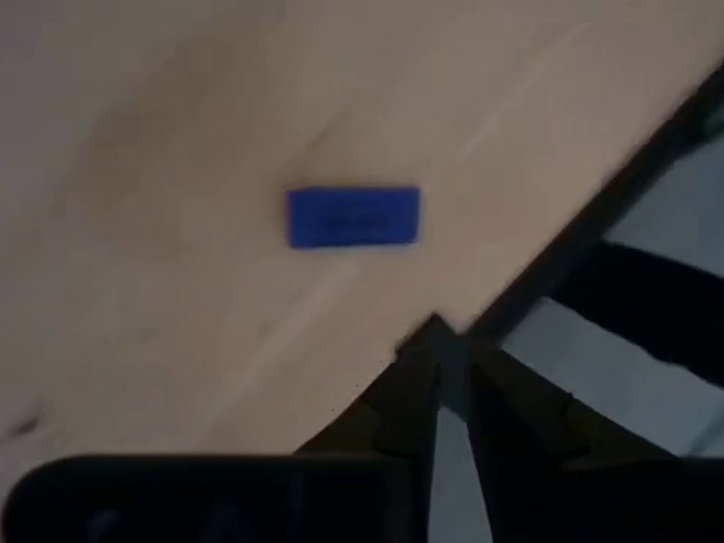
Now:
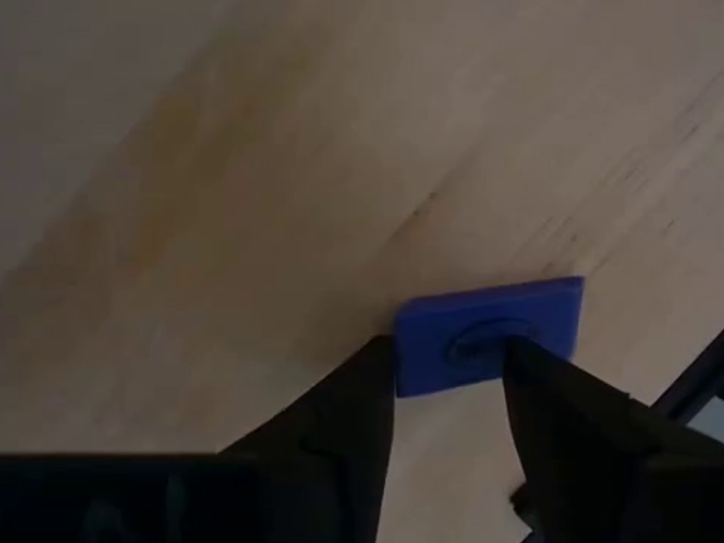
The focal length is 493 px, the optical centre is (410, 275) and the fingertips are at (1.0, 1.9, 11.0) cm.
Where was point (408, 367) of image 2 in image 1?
[299, 227]
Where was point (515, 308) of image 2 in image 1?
[374, 201]
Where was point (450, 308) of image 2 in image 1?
[329, 194]
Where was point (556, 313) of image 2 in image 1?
[403, 208]
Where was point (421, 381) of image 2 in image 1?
[307, 238]
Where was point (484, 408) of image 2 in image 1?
[369, 272]
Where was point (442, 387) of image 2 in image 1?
[322, 244]
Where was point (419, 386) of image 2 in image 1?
[306, 241]
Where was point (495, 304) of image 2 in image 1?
[359, 197]
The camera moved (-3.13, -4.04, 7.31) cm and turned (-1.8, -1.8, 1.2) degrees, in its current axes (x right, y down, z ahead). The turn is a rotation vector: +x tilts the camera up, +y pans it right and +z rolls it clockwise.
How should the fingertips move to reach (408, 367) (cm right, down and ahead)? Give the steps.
In image 1: (299, 227)
Lens distortion: small
With the camera's turn undone = (299, 227) rotated by (1.8, 1.8, -1.2) degrees = (314, 214)
Disparity in y = 214 - 367 = -153 px
Pixels from centre = 214 - 275 = -61 px
Depth = (focal length * move down - pixels from centre * move ahead) / disparity = (493 * (-4.04) - (-61) * 7.31) / (-153) = (-1991.72 - (-445.91)) / (-153) = -1545.81 / (-153) = 10.1 cm
Right of the camera = (x - centre x) * depth / focal length = (408 - 410) * 10.1 / 493 = 0.0 cm
Down from the camera = (y - centre y) * depth / focal length = (367 - 275) * 10.1 / 493 = 1.9 cm
From the fingertips = (right, down, depth) - fingertips = (0.0, 1.9, 10.1) - (1.0, 1.9, 11.0) = (-1.0, 0.0, -0.9) cm
If I closed now, would that point be between the fingertips? yes
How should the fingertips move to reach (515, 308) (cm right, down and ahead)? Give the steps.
In image 1: (374, 201)
Lens distortion: small
With the camera's turn undone = (374, 201) rotated by (1.8, 1.8, -1.2) degrees = (388, 186)
Disparity in x = 388 - 515 = -127 px
Pixels from centre = 388 - 410 = -22 px
Depth = (focal length * move right - pixels from centre * move ahead) / disparity = (493 * (-3.13) - (-22) * 7.31) / (-127) = (-1543.09 - (-160.82)) / (-127) = -1382.27 / (-127) = 10.9 cm
Right of the camera = (x - centre x) * depth / focal length = (515 - 410) * 10.9 / 493 = 2.3 cm
Down from the camera = (y - centre y) * depth / focal length = (308 - 275) * 10.9 / 493 = 0.7 cm
From the fingertips = (right, down, depth) - fingertips = (2.3, 0.7, 10.9) - (1.0, 1.9, 11.0) = (1.3, -1.2, -0.1) cm
If I closed now, would that point be between the fingertips? maybe
